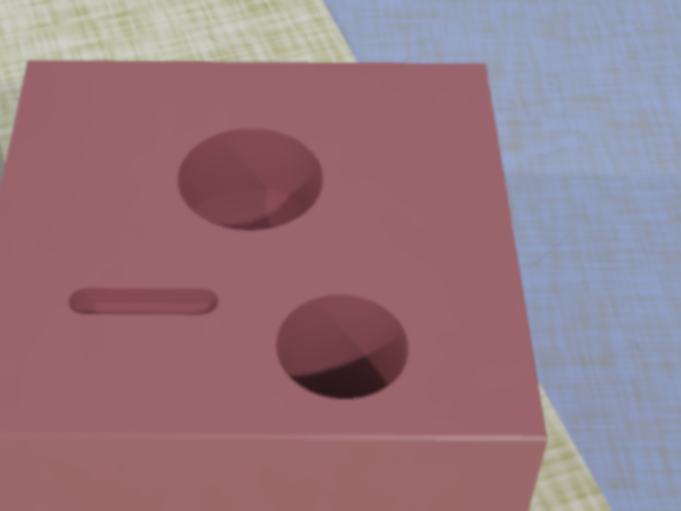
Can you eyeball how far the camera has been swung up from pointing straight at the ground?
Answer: 42 degrees.
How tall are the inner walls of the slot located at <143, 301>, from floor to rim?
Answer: 4 mm.
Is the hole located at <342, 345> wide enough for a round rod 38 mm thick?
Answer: No.
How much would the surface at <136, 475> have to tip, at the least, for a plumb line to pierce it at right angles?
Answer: 90 degrees.
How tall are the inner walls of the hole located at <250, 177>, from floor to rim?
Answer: 16 mm.
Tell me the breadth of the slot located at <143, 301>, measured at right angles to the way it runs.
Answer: 6 mm.
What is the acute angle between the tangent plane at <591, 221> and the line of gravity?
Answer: 90 degrees.
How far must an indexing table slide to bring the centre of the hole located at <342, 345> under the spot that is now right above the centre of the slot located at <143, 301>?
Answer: 34 mm.
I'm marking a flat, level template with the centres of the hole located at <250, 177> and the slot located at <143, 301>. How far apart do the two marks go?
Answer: 34 mm.
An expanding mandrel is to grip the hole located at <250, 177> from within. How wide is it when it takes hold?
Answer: 26 mm.
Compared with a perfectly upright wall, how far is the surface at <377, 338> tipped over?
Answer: 0 degrees.
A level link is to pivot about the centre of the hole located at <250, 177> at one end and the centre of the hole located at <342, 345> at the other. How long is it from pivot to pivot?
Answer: 41 mm.
